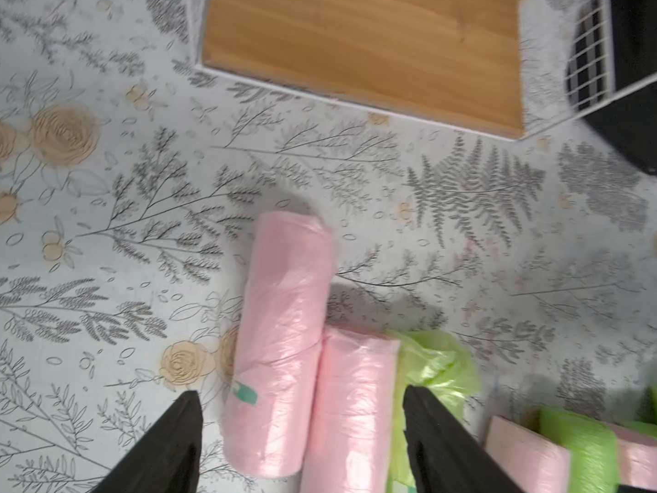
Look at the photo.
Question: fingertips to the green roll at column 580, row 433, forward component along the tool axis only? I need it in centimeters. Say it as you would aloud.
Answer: eight centimetres

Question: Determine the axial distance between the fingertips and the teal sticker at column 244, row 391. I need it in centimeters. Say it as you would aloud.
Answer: six centimetres

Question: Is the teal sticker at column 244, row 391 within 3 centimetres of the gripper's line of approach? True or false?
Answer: false

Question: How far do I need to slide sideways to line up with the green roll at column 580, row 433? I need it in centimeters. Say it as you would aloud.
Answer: twenty-one centimetres to the right

